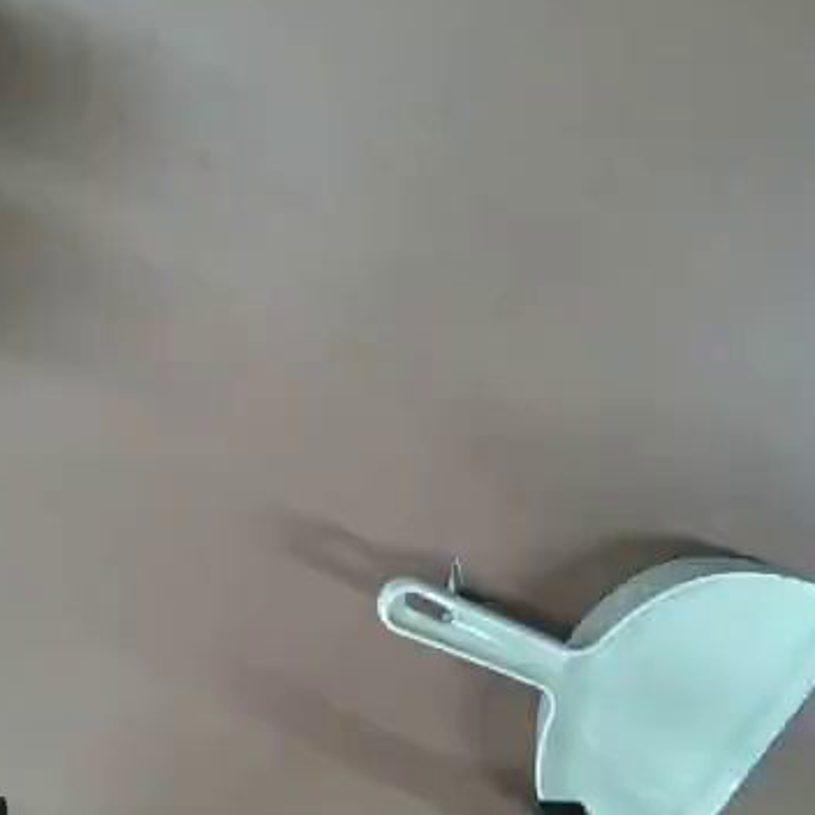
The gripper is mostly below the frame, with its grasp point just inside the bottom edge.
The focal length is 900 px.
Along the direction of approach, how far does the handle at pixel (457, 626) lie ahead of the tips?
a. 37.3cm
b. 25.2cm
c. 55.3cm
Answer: a
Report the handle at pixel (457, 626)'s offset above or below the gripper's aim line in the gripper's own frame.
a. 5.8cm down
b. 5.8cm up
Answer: a
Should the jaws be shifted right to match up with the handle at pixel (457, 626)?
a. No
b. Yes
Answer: b
